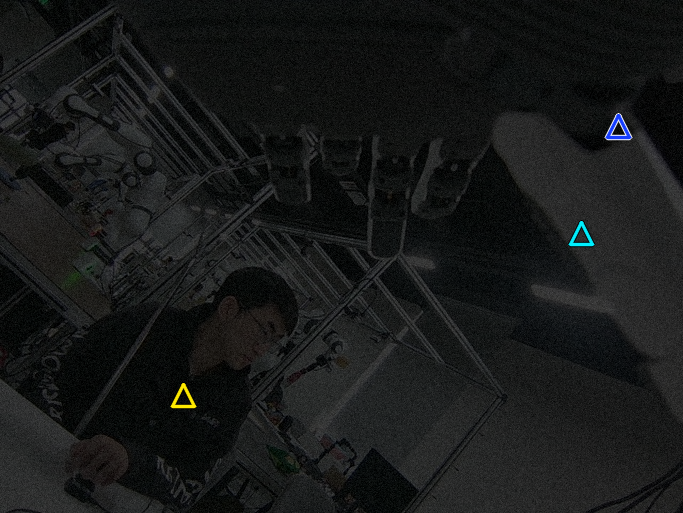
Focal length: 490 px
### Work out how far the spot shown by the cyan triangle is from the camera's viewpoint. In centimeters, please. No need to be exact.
8 cm

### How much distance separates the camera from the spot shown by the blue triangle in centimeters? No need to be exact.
7 cm

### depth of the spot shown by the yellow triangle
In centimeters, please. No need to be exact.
122 cm

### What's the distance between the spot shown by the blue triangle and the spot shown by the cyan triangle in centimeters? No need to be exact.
2 cm

